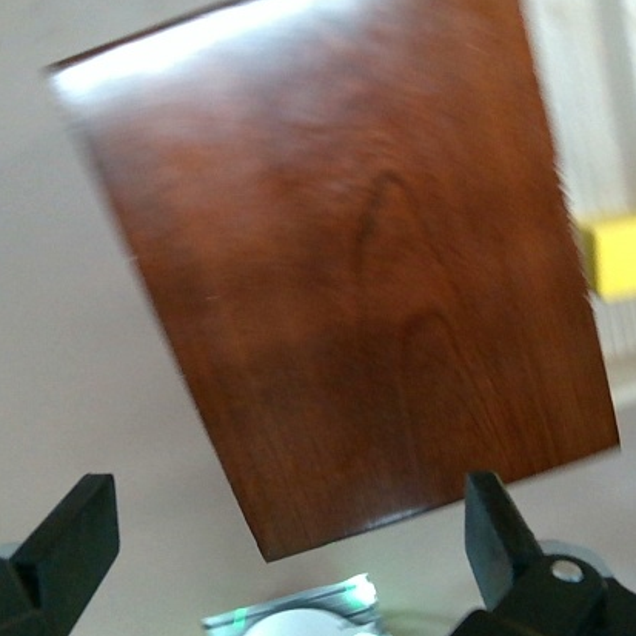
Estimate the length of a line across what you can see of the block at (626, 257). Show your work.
Actual size: about 5.9 cm
Edges: (620, 215), (632, 297)
Apparent size = sqrt((632 - 620)^2 + (297 - 215)^2) = 83 px
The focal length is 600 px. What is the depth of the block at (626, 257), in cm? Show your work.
Depth = focal length * actual size / apparent size = 600 * 5.9 / 83 = 42.7 cm
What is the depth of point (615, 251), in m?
0.413
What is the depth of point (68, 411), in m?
0.602
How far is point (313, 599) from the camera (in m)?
0.664
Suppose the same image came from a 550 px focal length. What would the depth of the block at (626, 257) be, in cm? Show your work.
Depth = focal length * actual size / apparent size = 550 * 5.9 / 83 = 39.1 cm
